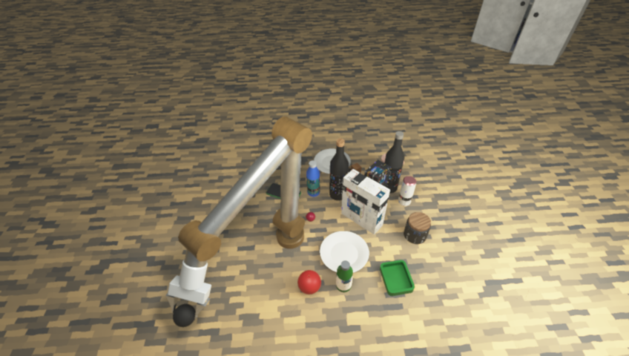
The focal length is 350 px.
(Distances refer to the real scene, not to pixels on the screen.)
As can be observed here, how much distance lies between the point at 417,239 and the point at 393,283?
19.6 centimetres

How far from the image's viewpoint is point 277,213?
1.270 m

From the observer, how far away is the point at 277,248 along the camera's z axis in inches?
52.32

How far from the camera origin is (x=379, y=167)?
138.4 cm

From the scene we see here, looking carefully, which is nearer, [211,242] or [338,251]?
[211,242]

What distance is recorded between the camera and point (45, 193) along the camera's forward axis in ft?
5.074

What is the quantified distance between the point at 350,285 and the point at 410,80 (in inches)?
57.53

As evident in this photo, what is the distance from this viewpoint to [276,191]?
152.0 cm

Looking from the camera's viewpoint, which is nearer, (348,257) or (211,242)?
(211,242)

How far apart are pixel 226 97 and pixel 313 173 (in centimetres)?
95.2

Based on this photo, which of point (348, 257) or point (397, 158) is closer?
point (348, 257)

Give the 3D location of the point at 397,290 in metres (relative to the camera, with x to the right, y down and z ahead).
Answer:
(0.281, 0.382, 1.176)

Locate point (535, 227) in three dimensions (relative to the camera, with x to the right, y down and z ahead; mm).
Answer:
(876, 196, 1375)

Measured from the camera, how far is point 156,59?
2.411m

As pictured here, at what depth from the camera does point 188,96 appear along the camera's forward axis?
2.082 meters

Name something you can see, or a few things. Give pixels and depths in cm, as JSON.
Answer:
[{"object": "box", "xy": [364, 201], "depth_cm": 128.0}, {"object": "bottle", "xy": [395, 162], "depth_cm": 138.1}, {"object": "tray", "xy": [397, 277], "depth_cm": 123.1}, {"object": "ball", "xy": [184, 315], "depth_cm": 102.6}]

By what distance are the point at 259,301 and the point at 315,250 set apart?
0.276 m

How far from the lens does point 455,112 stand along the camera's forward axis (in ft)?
6.297
